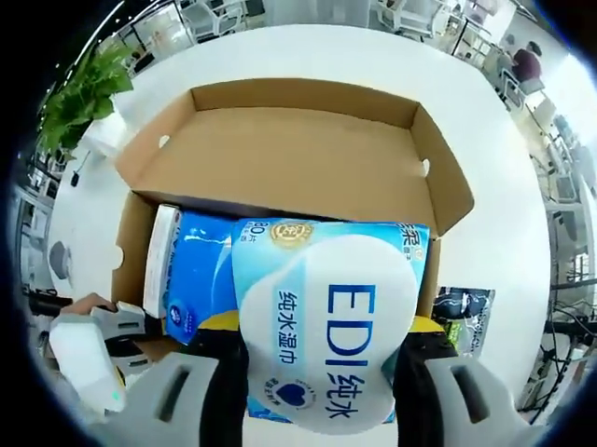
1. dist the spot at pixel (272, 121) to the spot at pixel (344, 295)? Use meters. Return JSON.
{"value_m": 0.188}
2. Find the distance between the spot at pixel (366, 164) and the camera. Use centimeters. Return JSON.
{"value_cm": 15.5}
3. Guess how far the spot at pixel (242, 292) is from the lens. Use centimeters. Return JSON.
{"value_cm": 7.4}
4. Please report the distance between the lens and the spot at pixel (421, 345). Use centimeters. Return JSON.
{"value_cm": 6.4}
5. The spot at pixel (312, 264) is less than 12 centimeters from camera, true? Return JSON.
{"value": true}
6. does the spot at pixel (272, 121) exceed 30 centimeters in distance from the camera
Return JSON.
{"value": false}
